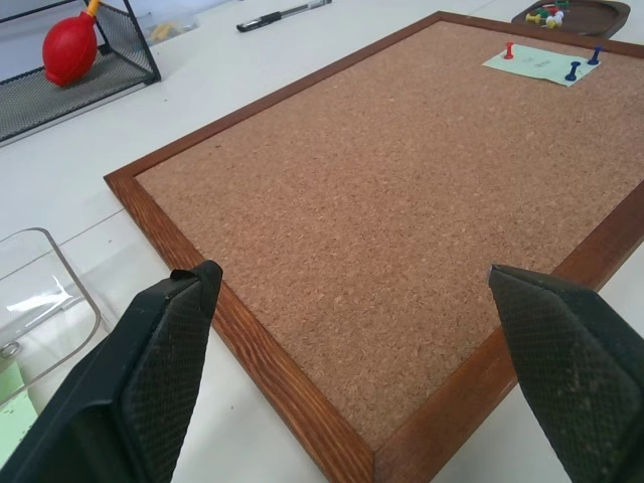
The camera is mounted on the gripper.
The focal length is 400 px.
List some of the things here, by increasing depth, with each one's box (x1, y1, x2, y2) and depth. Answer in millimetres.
framed cork board: [106, 12, 644, 482], 232 mm
green paper note: [483, 44, 599, 87], 327 mm
brown tray: [511, 0, 630, 38], 368 mm
red rubber air blower: [42, 0, 100, 87], 446 mm
black mesh tray: [0, 0, 160, 144], 499 mm
black pen: [236, 0, 332, 32], 532 mm

